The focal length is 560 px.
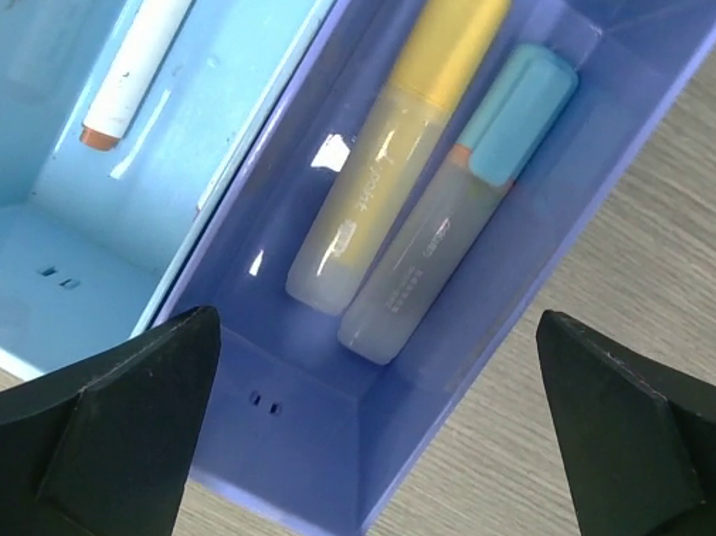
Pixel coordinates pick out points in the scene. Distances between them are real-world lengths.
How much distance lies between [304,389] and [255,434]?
1.51 inches

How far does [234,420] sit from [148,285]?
0.219 feet

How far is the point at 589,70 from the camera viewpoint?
0.171 metres

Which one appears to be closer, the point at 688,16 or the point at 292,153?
the point at 688,16

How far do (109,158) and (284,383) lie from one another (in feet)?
0.332

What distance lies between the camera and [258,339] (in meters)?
0.209

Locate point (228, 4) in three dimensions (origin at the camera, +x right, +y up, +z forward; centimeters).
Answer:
(-4.3, 8.8, 18.4)

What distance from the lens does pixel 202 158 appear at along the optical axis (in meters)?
0.197

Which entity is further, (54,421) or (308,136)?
(308,136)

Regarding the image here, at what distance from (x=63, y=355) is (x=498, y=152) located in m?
0.140

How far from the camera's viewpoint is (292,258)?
202mm

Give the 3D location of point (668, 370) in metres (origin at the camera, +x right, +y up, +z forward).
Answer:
(0.057, -0.019, 0.098)

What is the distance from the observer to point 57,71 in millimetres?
177

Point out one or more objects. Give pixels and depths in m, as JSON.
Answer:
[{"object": "yellow highlighter", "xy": [396, 138], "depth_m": 0.173}, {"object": "blue-capped marker", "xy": [461, 209], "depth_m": 0.182}, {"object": "purple bin", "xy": [611, 173], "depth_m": 0.122}, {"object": "white pen", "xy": [156, 37], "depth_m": 0.180}]

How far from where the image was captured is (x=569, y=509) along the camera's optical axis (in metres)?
0.223

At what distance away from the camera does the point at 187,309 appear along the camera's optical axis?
6.29 inches

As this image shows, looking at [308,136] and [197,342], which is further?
[308,136]

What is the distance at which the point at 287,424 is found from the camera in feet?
0.576
